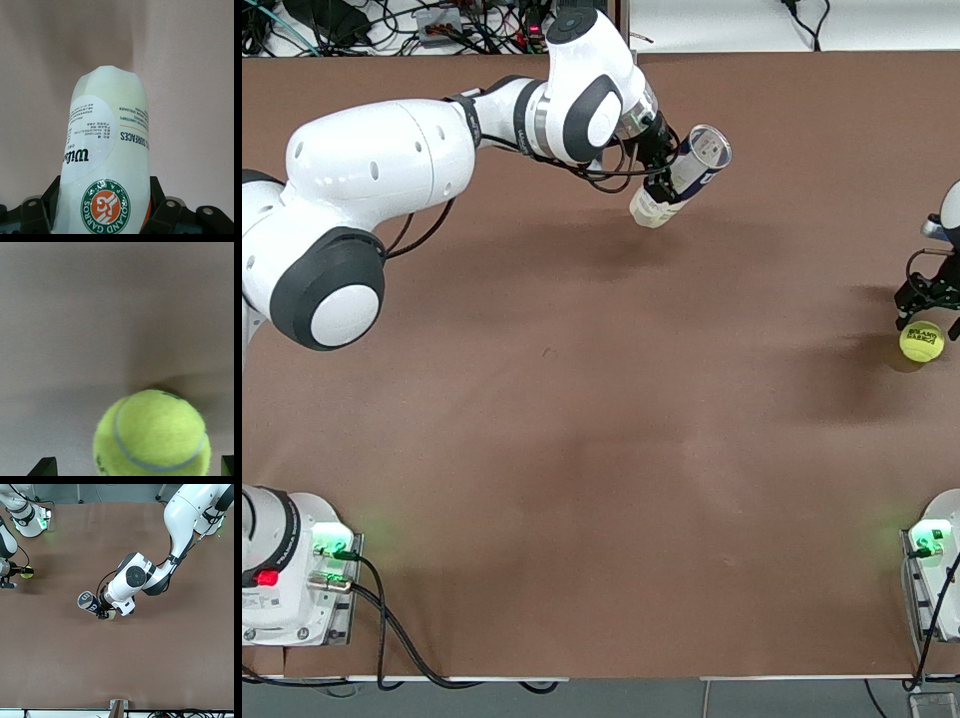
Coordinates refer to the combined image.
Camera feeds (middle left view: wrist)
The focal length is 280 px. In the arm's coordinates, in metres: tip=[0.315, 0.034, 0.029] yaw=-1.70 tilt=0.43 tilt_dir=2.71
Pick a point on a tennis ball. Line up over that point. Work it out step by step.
Tennis ball: at (150, 450)
Where the gripper would land: (139, 461)
Gap right in the picture: about 0.009 m
Gap up in the picture: about 0.024 m
Picture right, in the arm's axes = (cos(yaw), sin(yaw)) = (cos(-1.70), sin(-1.70)) = (-0.129, -0.992)
Picture up, in the arm's axes = (-sin(yaw), cos(yaw)) = (0.992, -0.129)
Move = gap right * picture right + gap up * picture up = 0.009 * (-0.129, -0.992) + 0.024 * (0.992, -0.129) = (0.023, -0.012) m
Target = tip + move = (0.315, 0.034) + (0.023, -0.012) = (0.338, 0.022) m
Length of the move = sqrt(0.023^2 + (-0.012)^2) = 0.026 m
Lined up to begin with (within 0.02 m)? 0.026 >= 0.02, so no
